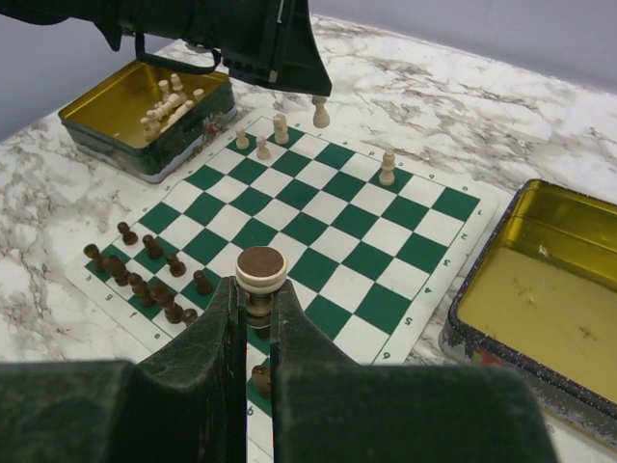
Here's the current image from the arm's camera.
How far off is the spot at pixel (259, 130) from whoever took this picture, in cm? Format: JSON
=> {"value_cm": 54.8}
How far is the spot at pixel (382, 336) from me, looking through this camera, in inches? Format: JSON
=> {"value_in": 14.1}
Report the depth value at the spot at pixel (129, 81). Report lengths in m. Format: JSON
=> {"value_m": 0.598}
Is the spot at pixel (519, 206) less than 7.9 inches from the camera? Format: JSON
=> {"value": false}
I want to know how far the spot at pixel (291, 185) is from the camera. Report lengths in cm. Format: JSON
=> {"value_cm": 47.8}
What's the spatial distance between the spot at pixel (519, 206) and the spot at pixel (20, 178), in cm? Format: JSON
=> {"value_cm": 59.2}
